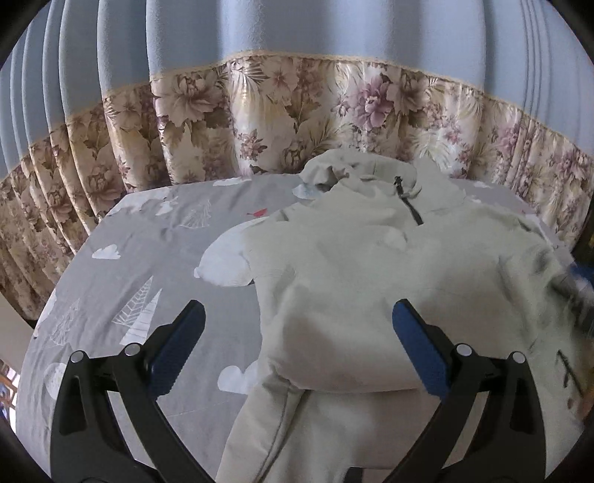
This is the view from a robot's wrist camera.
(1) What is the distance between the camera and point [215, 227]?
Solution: Its depth is about 313 mm.
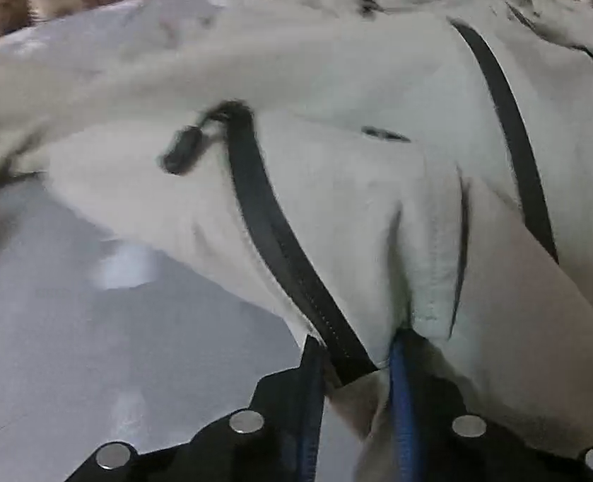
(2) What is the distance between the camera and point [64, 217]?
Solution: Its depth is about 243 mm.
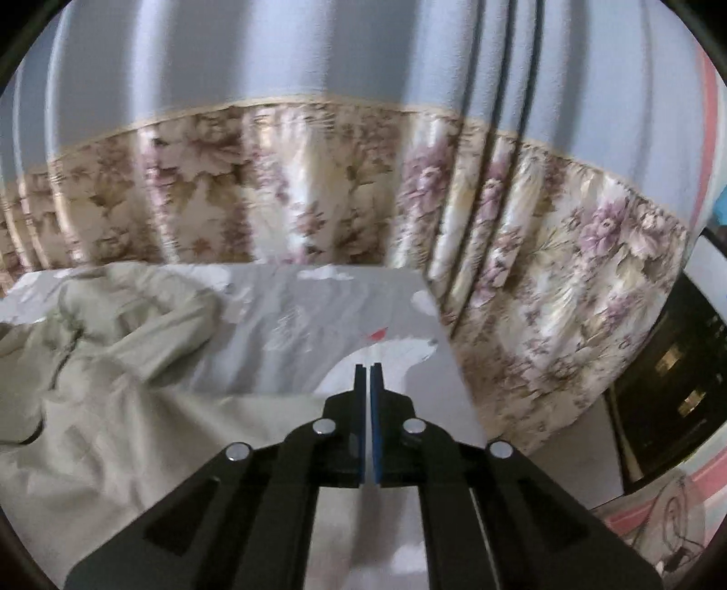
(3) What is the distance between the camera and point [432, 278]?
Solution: Its depth is about 479 mm.
